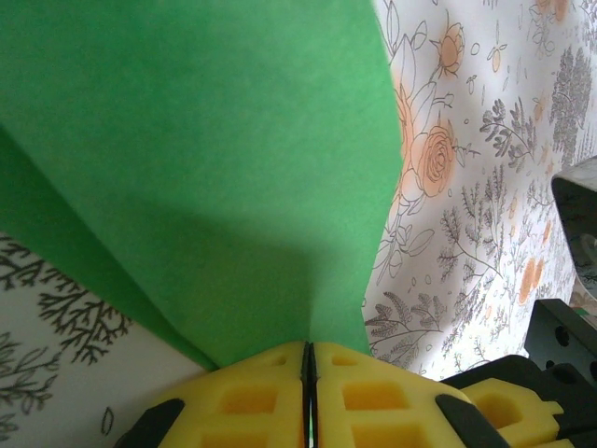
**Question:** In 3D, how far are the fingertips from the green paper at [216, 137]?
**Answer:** 2.4 inches

